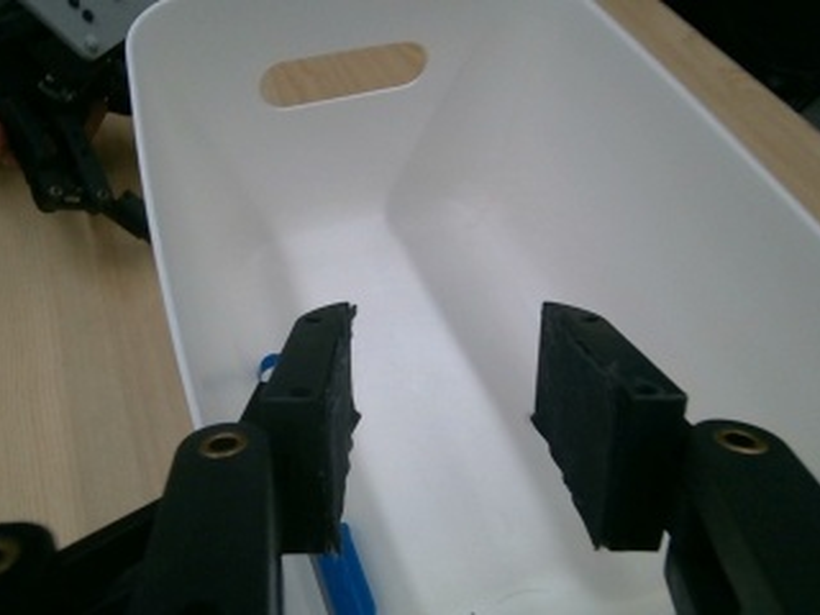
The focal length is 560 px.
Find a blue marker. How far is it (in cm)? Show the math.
Location: (347, 580)
Edges: (321, 581), (362, 567)
Apparent size = √((362 − 321)² + (581 − 567)²) = 43 px
Real size ≈ 1.8 cm
Distance from the camera = focal length × real size ÷ apparent size = 560 × 1.8 ÷ 43 = 23.4 cm
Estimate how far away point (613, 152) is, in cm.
23.4
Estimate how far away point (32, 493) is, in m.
0.250
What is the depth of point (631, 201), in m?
0.232
